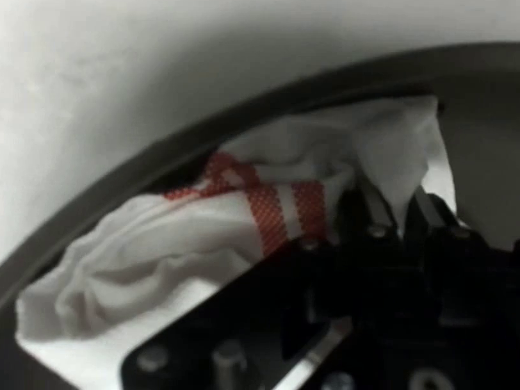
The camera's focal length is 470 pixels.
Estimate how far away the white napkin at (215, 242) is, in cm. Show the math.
Real size ~ 15.5 cm
Edges: (22, 346), (437, 123)
Apparent size = sqrt((437 - 22)**2 + (346 - 123)**2) = 471 px
Distance from the camera = focal length * real size / apparent size = 470 * 15.5 / 471 = 15.5 cm
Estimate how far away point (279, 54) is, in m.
0.15
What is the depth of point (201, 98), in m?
0.15
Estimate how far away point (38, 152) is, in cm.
14.8
